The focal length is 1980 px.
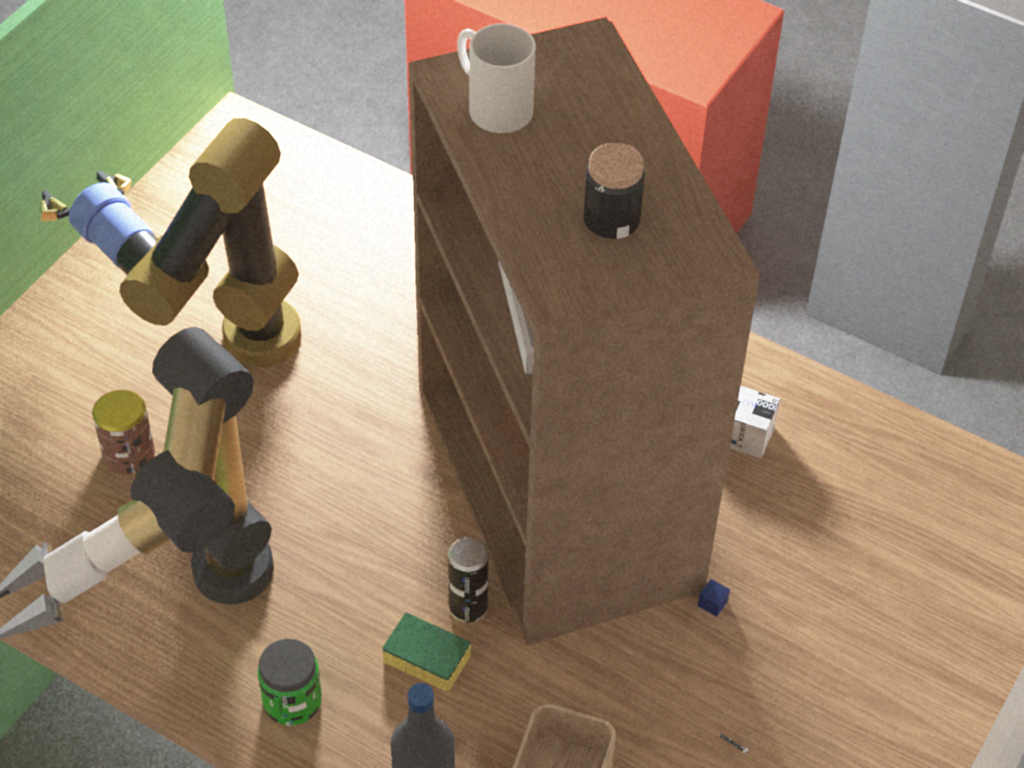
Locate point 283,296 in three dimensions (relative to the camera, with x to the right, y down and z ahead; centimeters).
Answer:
(-33.0, -12.6, 286.4)

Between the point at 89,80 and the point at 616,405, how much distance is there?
1086 mm

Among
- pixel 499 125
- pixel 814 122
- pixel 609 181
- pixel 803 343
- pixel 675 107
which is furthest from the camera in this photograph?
pixel 814 122

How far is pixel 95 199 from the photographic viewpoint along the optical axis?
282.6 cm

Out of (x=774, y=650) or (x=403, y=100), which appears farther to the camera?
(x=403, y=100)

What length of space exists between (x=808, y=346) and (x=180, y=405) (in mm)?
2101

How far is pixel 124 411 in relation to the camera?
2.74 meters

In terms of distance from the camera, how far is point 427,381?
287.1cm

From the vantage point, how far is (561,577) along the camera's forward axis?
2539 millimetres

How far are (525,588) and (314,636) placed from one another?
30.4 cm

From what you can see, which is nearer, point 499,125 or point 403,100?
point 499,125

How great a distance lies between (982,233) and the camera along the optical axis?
3.79 meters

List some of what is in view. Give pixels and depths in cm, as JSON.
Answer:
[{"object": "sponge", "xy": [426, 651], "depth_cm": 259.4}, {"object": "can", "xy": [468, 579], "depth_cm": 257.5}]

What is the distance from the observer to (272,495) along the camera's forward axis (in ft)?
9.14

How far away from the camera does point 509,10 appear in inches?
154.33

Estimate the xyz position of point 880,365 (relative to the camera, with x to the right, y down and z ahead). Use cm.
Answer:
(76.9, -3.9, 413.9)

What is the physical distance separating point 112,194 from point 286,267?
0.881 feet

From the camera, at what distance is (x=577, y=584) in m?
2.57
